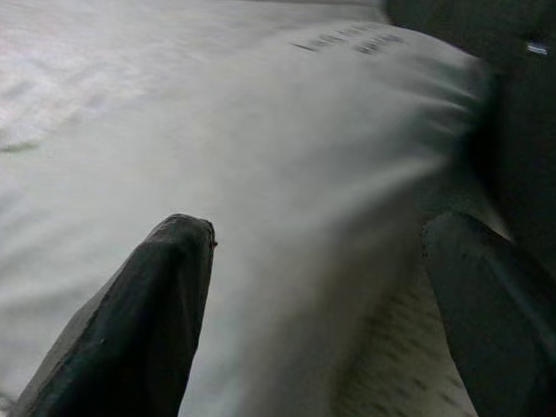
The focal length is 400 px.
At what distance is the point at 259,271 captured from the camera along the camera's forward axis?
0.617 ft

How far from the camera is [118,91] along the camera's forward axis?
708mm

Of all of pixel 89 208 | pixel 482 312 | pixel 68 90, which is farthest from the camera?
pixel 68 90

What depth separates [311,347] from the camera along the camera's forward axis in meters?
0.19

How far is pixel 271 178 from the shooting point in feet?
0.77

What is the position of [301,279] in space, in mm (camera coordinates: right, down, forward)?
(11, 33, 192)

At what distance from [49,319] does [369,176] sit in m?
0.20

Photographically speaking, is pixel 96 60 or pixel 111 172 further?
pixel 96 60

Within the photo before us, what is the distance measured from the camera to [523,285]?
0.216 ft

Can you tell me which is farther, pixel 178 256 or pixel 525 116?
pixel 525 116

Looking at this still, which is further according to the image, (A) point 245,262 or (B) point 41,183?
(B) point 41,183

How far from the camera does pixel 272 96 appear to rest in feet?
0.99

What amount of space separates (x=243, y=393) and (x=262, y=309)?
0.03 m

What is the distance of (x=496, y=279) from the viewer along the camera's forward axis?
0.07m

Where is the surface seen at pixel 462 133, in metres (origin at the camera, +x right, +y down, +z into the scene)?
(0.188, -0.076, 0.406)

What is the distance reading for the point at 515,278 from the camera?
67mm

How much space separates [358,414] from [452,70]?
1.149 feet

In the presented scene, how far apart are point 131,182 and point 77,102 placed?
20.59 inches

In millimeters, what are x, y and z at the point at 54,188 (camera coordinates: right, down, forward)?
(-136, -12, 250)

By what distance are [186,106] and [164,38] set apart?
2.439ft

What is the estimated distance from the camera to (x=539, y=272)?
69 millimetres

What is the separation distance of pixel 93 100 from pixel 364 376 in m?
0.61

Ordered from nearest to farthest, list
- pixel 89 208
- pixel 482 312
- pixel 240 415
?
pixel 482 312 → pixel 240 415 → pixel 89 208
